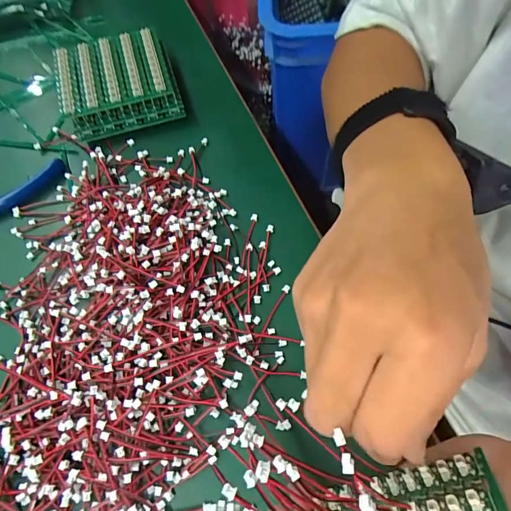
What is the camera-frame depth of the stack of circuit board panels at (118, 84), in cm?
31.1
